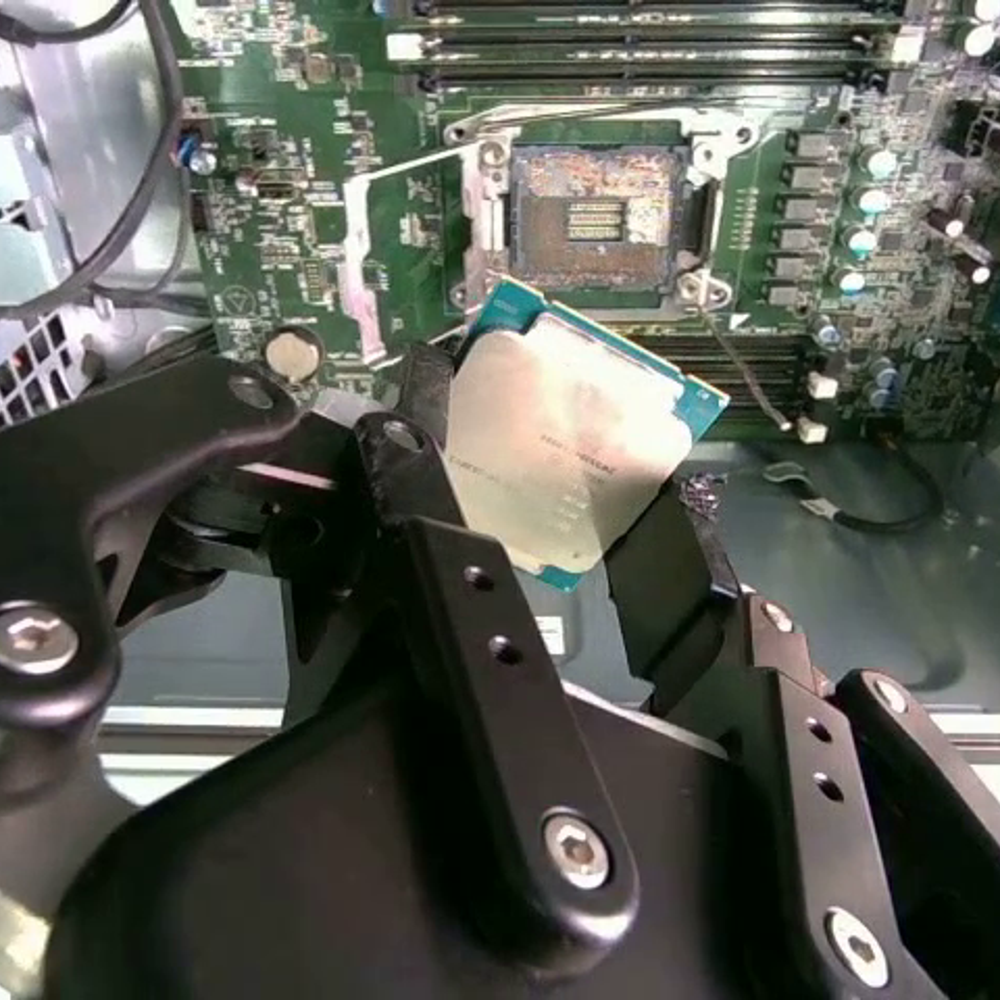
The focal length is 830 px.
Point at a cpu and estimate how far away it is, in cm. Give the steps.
Location: (569, 438)
Edge pixels: (450, 386), (653, 497)
Span in the image = √((653 − 450)² + (497 − 386)²) = 231 px
Actual span ≈ 4.2 cm
Depth = focal length × actual span ÷ span in the image = 830 × 4.2 ÷ 231 = 15.1 cm
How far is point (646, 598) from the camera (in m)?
0.143
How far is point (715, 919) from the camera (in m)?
0.071
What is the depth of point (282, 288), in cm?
30.6
